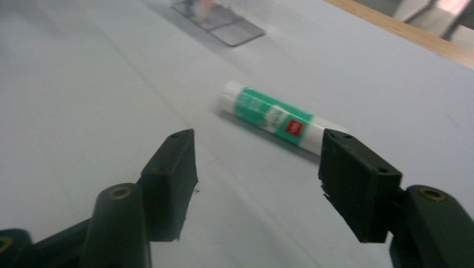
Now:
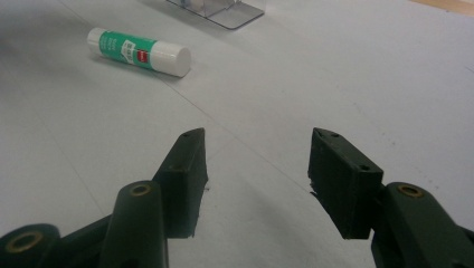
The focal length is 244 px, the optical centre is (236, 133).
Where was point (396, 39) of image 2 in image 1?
[385, 76]
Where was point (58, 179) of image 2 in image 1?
[39, 178]
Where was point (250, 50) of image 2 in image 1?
[246, 70]
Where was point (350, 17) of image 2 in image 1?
[346, 48]
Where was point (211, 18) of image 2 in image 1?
[213, 32]
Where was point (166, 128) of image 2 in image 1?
[152, 139]
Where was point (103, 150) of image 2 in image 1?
[87, 153]
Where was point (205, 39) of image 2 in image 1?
[203, 52]
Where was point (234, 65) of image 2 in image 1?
[227, 82]
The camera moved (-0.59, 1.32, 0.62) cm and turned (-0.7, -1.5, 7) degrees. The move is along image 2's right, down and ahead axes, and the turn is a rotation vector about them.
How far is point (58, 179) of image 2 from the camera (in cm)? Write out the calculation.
Same point in image 1: (39, 178)
Lens distortion: small
With the camera's turn undone = (39, 178) rotated by (0.7, 1.5, -7) degrees = (56, 197)
Disparity in y = 197 - 179 = 18 px
Pixels from centre = 197 - 133 = 64 px
Depth = (focal length * move down - pixels from centre * move ahead) / disparity = (244 * 1.32 - 64 * 0.62) / 18 = (322.08 - 39.68) / 18 = 282.4 / 18 = 15.7 cm
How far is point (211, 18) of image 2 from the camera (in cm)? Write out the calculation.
Same point in image 1: (213, 32)
Lens distortion: small
With the camera's turn undone = (213, 32) rotated by (0.7, 1.5, -7) degrees = (207, 32)
Disparity in y = 32 - 18 = 14 px
Pixels from centre = 32 - 133 = -101 px
Depth = (focal length * move down - pixels from centre * move ahead) / disparity = (244 * 1.32 - (-101) * 0.62) / 14 = (322.08 - (-62.62)) / 14 = 384.7 / 14 = 27.5 cm
